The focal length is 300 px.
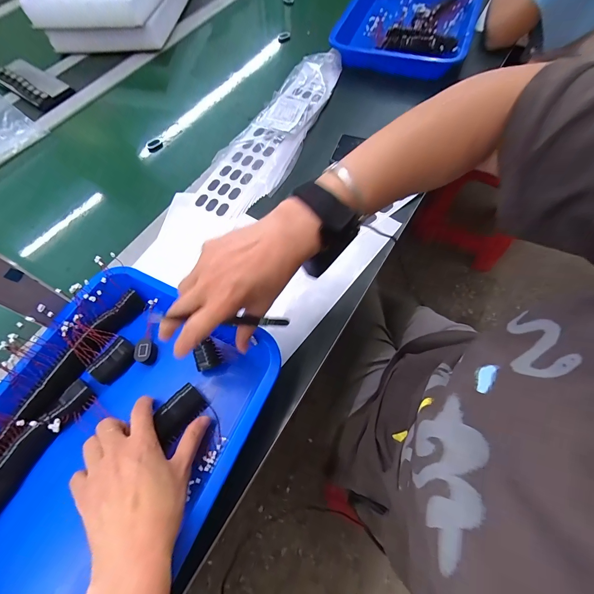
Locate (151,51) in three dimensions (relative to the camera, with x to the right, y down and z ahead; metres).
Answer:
(-0.334, -0.563, 0.692)

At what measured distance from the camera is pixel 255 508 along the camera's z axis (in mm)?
876

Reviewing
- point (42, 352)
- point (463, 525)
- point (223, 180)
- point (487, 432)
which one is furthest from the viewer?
point (223, 180)

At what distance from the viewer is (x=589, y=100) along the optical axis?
216 mm

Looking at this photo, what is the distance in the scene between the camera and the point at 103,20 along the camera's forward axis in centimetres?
65.1

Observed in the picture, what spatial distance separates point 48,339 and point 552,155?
50.9cm

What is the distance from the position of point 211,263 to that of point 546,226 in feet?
0.970

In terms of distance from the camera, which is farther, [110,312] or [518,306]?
[518,306]

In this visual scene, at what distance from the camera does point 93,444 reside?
0.276 metres

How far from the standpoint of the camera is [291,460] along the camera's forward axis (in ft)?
3.114

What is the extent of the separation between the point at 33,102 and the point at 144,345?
632 mm

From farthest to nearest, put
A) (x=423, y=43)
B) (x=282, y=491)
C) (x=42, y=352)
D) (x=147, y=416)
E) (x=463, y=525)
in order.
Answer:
(x=282, y=491) → (x=423, y=43) → (x=42, y=352) → (x=147, y=416) → (x=463, y=525)

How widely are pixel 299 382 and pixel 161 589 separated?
0.843ft

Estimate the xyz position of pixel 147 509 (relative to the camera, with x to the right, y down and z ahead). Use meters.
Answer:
(-0.118, 0.168, 0.233)

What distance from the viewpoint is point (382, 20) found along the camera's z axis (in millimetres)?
622

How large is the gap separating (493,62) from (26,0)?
0.984 meters

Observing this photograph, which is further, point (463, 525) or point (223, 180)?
point (223, 180)

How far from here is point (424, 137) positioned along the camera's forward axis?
0.899 feet

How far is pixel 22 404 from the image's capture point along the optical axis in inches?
12.60

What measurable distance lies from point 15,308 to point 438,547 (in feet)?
1.418

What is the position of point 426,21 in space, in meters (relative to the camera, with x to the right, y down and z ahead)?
(0.260, -0.557, 0.634)

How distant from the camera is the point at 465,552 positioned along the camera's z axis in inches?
7.16

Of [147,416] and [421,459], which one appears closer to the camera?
[421,459]
